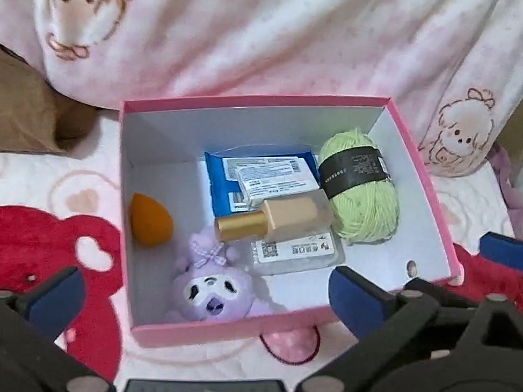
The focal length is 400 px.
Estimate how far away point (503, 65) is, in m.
0.372
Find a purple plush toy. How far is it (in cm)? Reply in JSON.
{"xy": [211, 288], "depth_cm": 34.2}
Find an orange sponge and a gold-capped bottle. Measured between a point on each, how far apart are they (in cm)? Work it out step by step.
Orange sponge: at (149, 219), depth ≈ 37.8 cm
Gold-capped bottle: at (277, 216), depth ≈ 35.6 cm
Gap in the image plane ≈ 11.8 cm
Depth gap = 37.8 − 35.6 = 2.2 cm
Distance = √(gap in the image plane² + depth gap²) = √(11.8² + 2.2²) = 12.0 cm
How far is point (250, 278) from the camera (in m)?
0.360
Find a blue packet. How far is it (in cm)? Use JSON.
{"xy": [223, 188], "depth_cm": 41.5}
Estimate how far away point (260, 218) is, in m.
0.361
